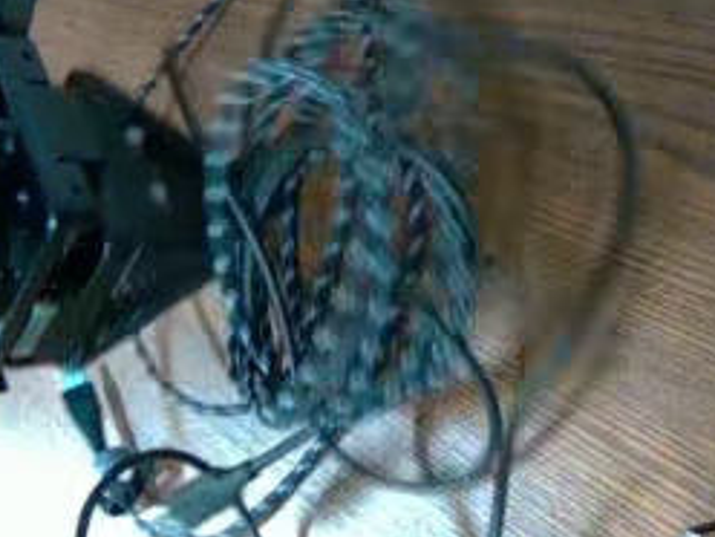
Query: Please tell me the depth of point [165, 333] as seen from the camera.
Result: 0.394 m
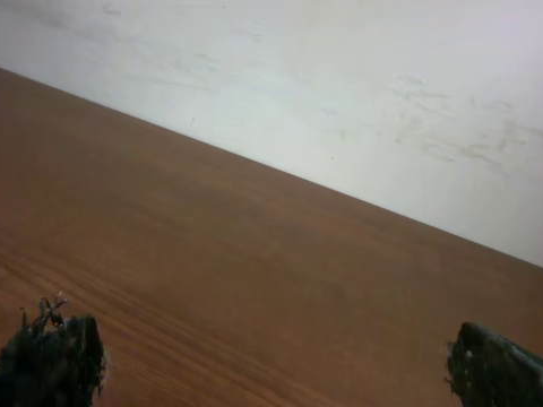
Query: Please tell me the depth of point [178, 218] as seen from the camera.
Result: 0.449 m
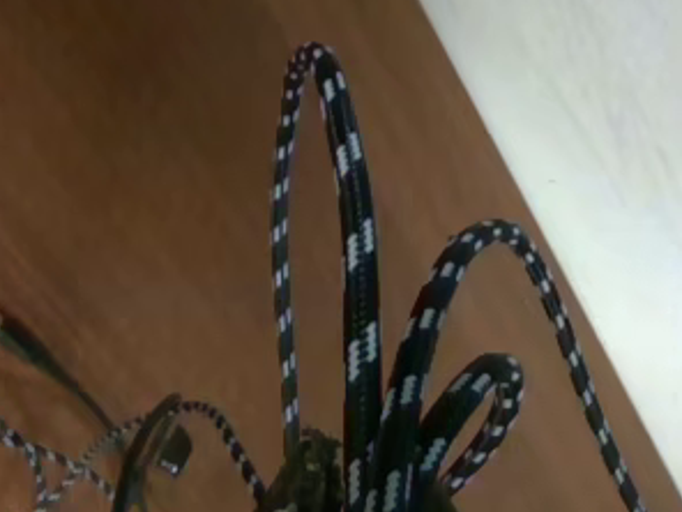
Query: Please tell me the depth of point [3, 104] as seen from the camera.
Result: 0.428 m
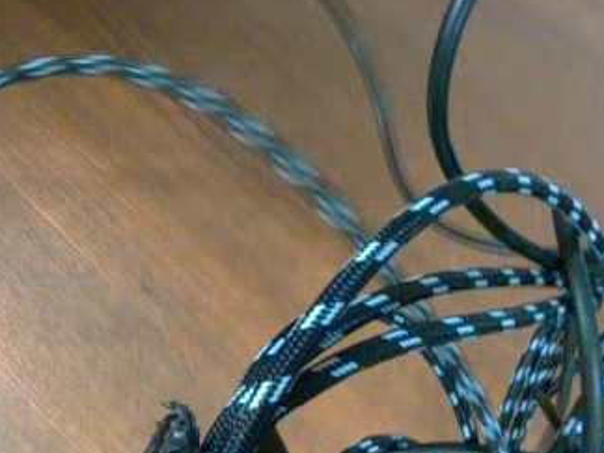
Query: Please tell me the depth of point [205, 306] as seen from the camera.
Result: 0.336 m
